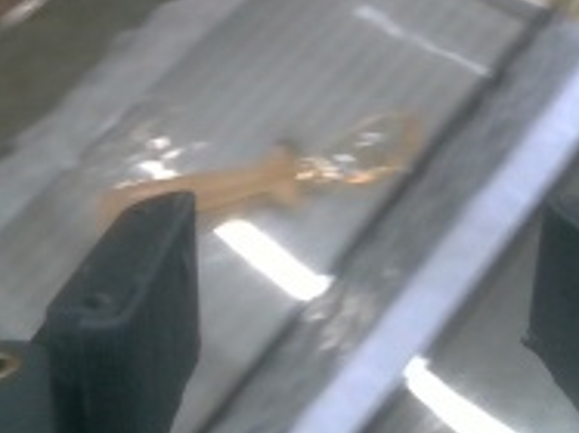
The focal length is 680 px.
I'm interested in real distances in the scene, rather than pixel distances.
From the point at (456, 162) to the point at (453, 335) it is 2.6 inches.
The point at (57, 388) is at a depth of 2.8 inches.
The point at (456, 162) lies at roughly 8.4 inches from the camera.
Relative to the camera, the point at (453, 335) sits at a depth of 9.5 inches.
